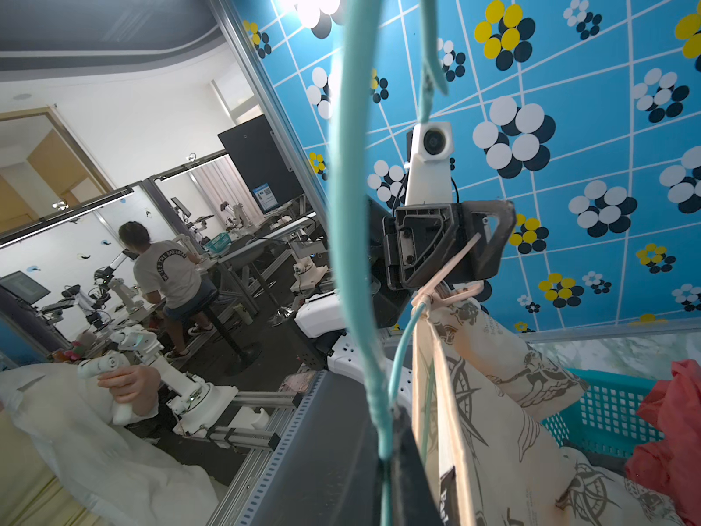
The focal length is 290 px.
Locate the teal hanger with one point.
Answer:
(352, 228)

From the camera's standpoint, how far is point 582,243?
0.582 metres

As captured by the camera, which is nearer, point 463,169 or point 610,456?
point 610,456

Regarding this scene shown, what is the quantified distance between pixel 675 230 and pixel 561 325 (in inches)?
11.47

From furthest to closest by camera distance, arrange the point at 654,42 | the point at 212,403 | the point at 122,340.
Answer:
the point at 212,403, the point at 122,340, the point at 654,42

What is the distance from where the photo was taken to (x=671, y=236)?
0.513m

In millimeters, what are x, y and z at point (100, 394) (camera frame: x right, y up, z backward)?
(-660, -326, -847)

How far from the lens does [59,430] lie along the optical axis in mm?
757

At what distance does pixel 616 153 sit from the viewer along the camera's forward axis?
48.6 cm

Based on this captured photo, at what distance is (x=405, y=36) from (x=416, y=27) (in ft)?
0.078

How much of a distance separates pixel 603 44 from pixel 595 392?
51.8 centimetres

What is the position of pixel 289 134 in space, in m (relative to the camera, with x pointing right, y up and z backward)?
(-0.139, 0.282, -0.698)

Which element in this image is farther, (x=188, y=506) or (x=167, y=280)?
(x=167, y=280)

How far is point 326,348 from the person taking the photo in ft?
1.788

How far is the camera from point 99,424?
82.5 centimetres

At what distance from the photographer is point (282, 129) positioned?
26.97 inches

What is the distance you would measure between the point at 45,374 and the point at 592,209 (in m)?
1.313

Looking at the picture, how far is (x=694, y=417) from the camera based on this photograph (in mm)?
339

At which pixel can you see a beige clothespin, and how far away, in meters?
(432, 288), 0.215 meters
